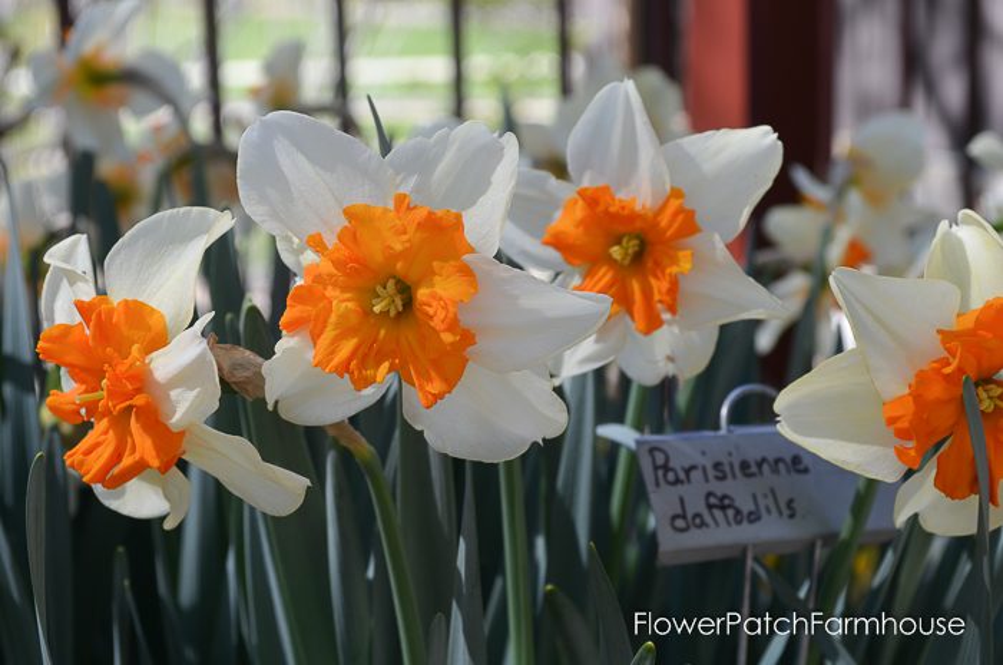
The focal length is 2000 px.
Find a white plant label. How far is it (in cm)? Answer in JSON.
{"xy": [747, 495], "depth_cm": 58.0}
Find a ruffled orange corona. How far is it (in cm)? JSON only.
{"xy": [389, 297], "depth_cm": 48.5}
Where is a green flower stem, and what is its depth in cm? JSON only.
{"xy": [625, 479], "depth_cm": 61.6}
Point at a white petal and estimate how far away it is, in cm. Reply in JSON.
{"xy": [489, 414], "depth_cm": 48.9}
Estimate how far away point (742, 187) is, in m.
0.554
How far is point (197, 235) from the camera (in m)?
0.497
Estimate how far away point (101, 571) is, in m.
0.670
